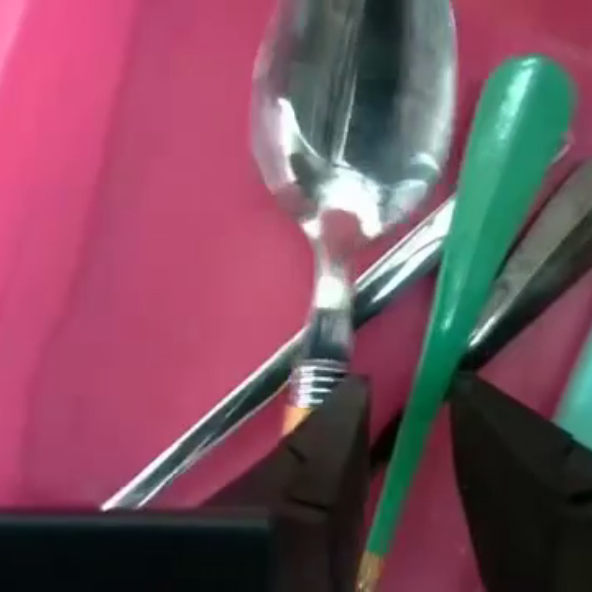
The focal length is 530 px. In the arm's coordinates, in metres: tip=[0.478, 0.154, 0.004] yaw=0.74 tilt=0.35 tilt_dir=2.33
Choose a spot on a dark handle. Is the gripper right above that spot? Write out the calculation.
Dark handle: pixel (573, 214)
Going straight down, the gripper lands at: (410, 392)
Error right in the picture ≈ 0.035 m
Error up in the picture ≈ 0.037 m
Picture right, in the arm's axes = (cos(yaw), sin(yaw)) = (cos(0.74), sin(0.74)) = (0.738, 0.674)
Picture up, in the arm's axes = (-sin(yaw), cos(yaw)) = (-0.674, 0.738)
Move = error right × picture right + error up × picture up = 0.035 × (0.738, 0.674) + 0.037 × (-0.674, 0.738) = (0.001, 0.051) m
New position = tip + move = (0.478, 0.154) + (0.001, 0.051) = (0.479, 0.205) m
Length of the move = √(0.001² + 0.051²) = 0.051 m
Lined up (within 0.02 m)? 0.051 ≥ 0.02, so no
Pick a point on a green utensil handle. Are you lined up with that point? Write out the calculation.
Green utensil handle: pixel (464, 262)
Going straight down, the gripper lands at: (410, 392)
Error right in the picture ≈ 0.011 m
Error up in the picture ≈ 0.027 m
Picture right, in the arm's axes = (cos(yaw), sin(yaw)) = (cos(0.74), sin(0.74)) = (0.738, 0.674)
Picture up, in the arm's axes = (-sin(yaw), cos(yaw)) = (-0.674, 0.738)
Move = error right × picture right + error up × picture up = 0.011 × (0.738, 0.674) + 0.027 × (-0.674, 0.738) = (-0.010, 0.027) m
New position = tip + move = (0.478, 0.154) + (-0.010, 0.027) = (0.468, 0.181) m
Length of the move = √((-0.010)² + 0.027²) = 0.029 m
Lined up (within 0.02 m)? 0.029 ≥ 0.02, so no
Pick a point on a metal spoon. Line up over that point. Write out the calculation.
Metal spoon: pixel (349, 114)
Going straight down, the gripper lands at: (410, 392)
Error right in the picture ≈ -0.012 m
Error up in the picture ≈ 0.056 m
Picture right, in the arm's axes = (cos(yaw), sin(yaw)) = (cos(0.74), sin(0.74)) = (0.738, 0.674)
Picture up, in the arm's axes = (-sin(yaw), cos(yaw)) = (-0.674, 0.738)
Move = error right × picture right + error up × picture up = -0.012 × (0.738, 0.674) + 0.056 × (-0.674, 0.738) = (-0.047, 0.033) m
New position = tip + move = (0.478, 0.154) + (-0.047, 0.033) = (0.431, 0.187) m
Length of the move = √((-0.047)² + 0.033²) = 0.057 m
Lined up before the move (within 0.02 m)? 0.057 ≥ 0.02, so no
